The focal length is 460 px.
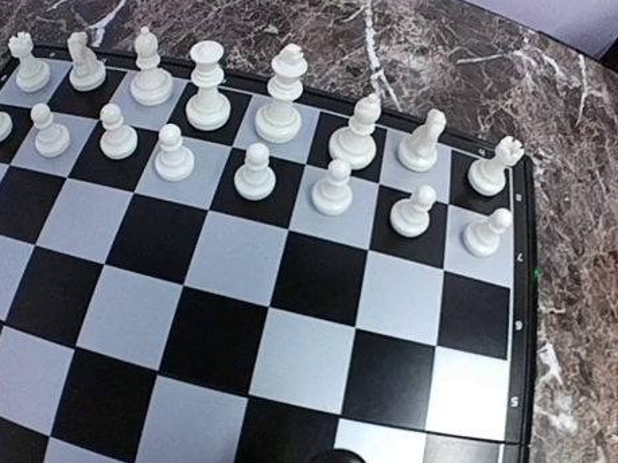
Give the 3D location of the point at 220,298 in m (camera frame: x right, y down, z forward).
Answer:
(-0.031, 0.023, 0.159)

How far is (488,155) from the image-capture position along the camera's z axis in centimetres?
21.1

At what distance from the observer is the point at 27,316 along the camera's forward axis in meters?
0.145

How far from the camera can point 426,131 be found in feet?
0.591

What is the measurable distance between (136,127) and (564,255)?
0.701 ft

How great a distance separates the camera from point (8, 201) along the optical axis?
6.46 inches

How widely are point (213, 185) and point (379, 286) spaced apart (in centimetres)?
7.5

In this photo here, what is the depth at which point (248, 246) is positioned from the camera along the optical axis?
170 millimetres

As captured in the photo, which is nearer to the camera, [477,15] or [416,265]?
[416,265]

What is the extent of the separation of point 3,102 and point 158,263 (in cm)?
12.3

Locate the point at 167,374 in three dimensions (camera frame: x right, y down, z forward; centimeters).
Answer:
(-4.8, 4.7, 14.4)

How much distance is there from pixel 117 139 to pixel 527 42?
0.281 m

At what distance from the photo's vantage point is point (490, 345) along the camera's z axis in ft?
0.544

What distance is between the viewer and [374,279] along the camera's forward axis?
0.562 feet

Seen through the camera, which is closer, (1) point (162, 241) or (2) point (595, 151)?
(1) point (162, 241)

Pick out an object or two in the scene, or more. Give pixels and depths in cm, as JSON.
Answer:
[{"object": "board", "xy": [201, 261], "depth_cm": 16.4}]

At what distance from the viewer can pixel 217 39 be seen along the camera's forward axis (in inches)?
9.57

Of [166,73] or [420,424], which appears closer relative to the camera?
[420,424]
